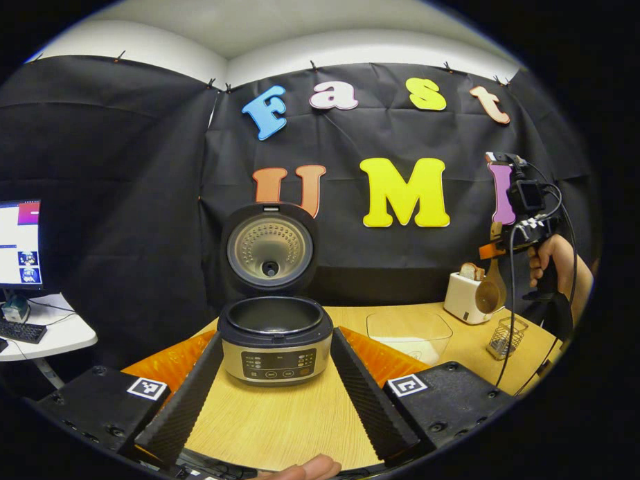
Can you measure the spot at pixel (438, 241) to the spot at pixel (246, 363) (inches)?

28 inches.

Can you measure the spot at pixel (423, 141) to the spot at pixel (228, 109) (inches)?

39 inches.

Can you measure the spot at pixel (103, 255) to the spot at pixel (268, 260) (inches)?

28 inches.

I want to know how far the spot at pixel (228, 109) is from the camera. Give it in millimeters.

935 millimeters.

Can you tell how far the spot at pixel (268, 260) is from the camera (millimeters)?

478 millimeters.

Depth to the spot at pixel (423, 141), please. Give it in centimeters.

69 centimeters.

